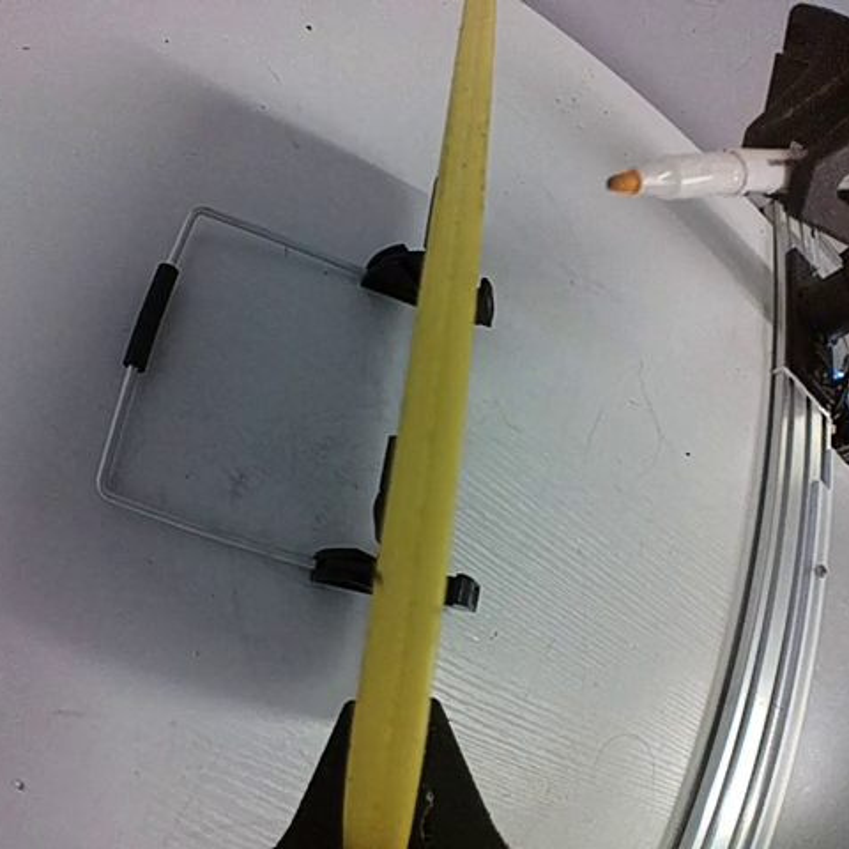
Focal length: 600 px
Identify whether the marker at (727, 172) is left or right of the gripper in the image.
Right.
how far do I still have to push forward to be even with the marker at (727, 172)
46 millimetres.
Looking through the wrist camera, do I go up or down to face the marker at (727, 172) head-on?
Up.
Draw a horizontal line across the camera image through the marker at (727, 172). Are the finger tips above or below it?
Below.
